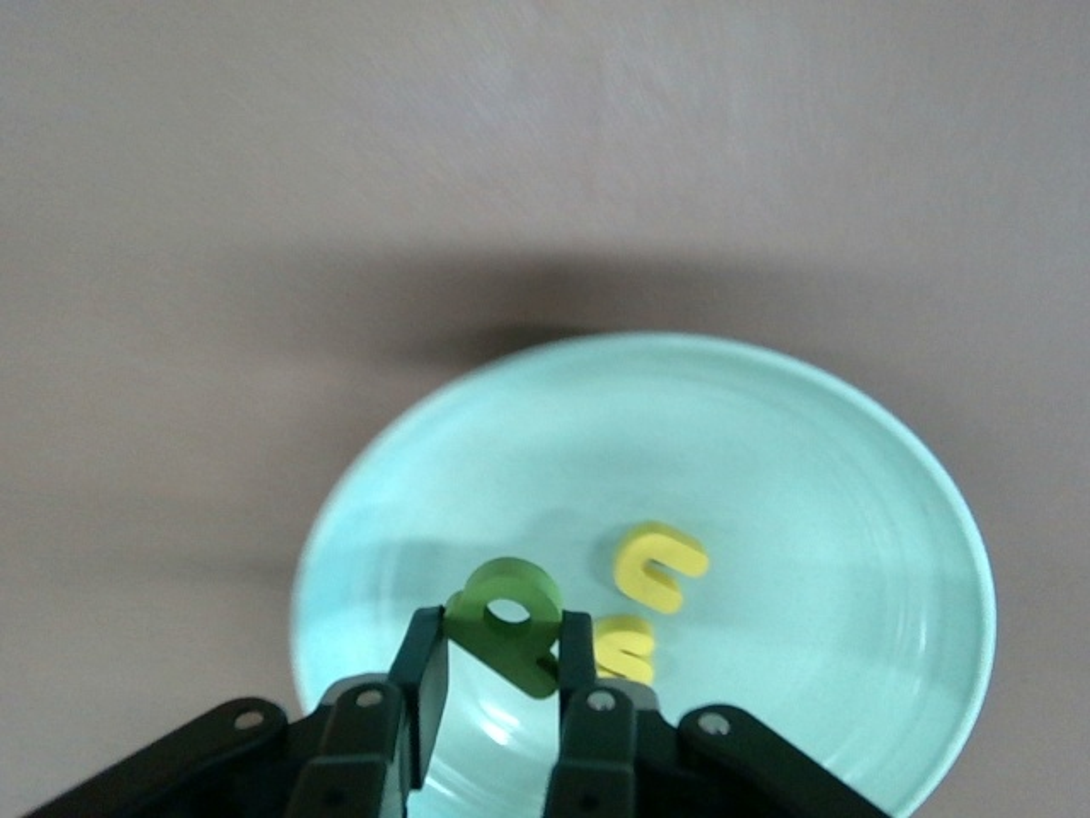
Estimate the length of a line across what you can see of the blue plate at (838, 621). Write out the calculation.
True size ≈ 17.9 cm
Edges: (334, 491), (994, 611)
Apparent size = √((994 - 334)² + (611 - 491)²) = 671 px
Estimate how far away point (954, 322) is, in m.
0.179
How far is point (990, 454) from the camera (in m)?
0.190
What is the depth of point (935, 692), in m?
0.192
